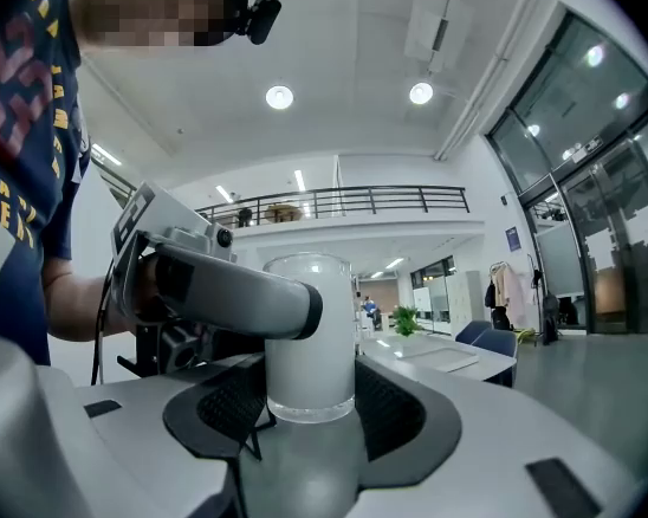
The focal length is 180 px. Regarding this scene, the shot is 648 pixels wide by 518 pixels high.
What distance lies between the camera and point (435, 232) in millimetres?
3571

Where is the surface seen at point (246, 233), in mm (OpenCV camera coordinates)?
(-1630, -550, 3543)

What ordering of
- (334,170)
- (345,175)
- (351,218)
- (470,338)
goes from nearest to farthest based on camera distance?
(470,338) → (351,218) → (345,175) → (334,170)

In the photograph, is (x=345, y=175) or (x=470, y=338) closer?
(x=470, y=338)

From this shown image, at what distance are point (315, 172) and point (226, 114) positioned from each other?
10.735ft

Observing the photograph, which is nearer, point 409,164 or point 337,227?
point 337,227

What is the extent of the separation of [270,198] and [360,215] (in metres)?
2.131

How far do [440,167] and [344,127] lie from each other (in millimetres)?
2888

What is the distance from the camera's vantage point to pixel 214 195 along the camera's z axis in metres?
6.162

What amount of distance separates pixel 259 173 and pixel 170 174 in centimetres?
290.3

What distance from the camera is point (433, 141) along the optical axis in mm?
4356

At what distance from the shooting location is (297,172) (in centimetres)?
575.3

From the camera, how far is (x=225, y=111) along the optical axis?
10.745ft

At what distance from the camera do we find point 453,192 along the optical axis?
4069mm

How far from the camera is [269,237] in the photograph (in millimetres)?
3596

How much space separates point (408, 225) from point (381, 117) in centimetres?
300.9

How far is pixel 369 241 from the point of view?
151.24 inches

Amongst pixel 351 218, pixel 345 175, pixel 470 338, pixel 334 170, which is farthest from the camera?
pixel 334 170

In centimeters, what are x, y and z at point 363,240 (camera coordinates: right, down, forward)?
(83.3, -38.6, 371.2)

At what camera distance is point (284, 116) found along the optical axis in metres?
3.655

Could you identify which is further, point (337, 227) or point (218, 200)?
point (218, 200)

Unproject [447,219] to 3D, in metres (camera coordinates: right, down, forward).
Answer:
(2.763, -0.898, 3.563)

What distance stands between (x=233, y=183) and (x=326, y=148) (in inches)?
145.93
